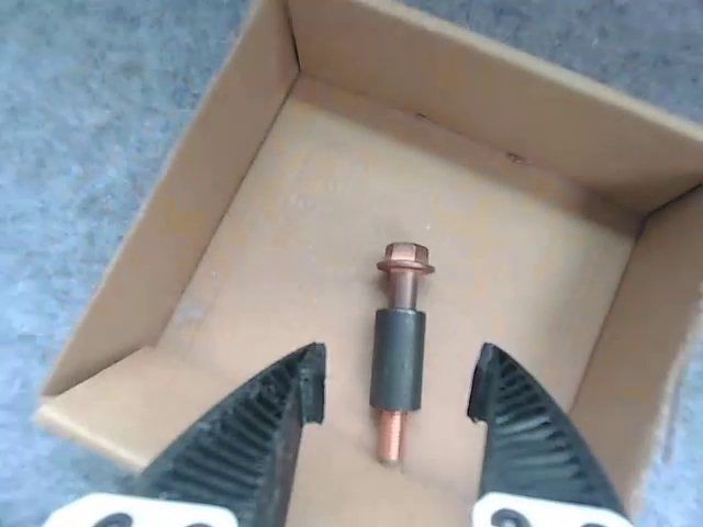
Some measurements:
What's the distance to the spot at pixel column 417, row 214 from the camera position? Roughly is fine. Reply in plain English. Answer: Maybe 190 millimetres.
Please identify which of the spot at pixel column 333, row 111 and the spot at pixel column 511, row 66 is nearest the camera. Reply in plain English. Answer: The closer one is the spot at pixel column 511, row 66.
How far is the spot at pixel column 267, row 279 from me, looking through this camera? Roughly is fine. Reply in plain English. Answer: The camera is 186 millimetres from the spot at pixel column 267, row 279.
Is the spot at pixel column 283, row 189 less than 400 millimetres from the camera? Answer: yes
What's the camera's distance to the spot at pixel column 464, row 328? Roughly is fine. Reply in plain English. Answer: It's 182 millimetres away.
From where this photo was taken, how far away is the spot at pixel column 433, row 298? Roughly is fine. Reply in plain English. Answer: It's roughly 184 millimetres from the lens.
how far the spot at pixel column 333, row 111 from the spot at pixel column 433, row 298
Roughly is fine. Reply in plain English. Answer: Around 83 millimetres, point to point.
